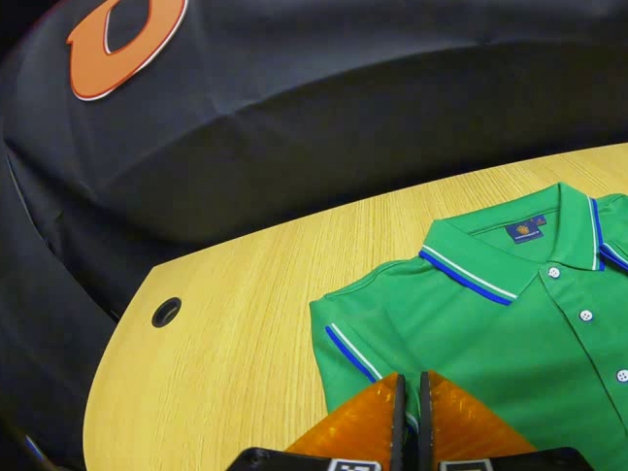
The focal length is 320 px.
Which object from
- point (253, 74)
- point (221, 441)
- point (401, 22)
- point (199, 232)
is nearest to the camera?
point (221, 441)

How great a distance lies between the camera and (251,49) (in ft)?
0.982

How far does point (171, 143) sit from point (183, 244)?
0.186 metres

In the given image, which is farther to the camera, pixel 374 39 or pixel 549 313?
pixel 374 39

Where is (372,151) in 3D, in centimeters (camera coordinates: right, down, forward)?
(6.2, -11.2, 34.5)

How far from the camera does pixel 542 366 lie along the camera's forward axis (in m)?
0.112

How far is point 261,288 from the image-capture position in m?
0.299

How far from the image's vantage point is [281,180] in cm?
39.0

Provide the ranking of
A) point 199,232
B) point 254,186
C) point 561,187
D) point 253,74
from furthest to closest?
1. point 199,232
2. point 254,186
3. point 253,74
4. point 561,187

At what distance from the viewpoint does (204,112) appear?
352 mm

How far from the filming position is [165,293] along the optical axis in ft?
1.266

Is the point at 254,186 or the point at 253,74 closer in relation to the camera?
the point at 253,74

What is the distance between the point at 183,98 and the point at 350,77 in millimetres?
217

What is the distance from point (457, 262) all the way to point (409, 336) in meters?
0.073

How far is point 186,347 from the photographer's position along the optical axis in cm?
26.8

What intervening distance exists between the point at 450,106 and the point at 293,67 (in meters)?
0.183

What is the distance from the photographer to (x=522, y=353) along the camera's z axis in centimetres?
12.6

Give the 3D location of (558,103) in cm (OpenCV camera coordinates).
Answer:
(26.7, -19.0, 25.0)

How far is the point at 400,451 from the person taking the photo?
0.071m

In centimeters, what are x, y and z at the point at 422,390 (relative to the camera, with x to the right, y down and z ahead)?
(4.2, 7.6, 11.1)

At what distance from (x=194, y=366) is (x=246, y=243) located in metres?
0.198

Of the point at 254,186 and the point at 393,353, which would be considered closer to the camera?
the point at 393,353
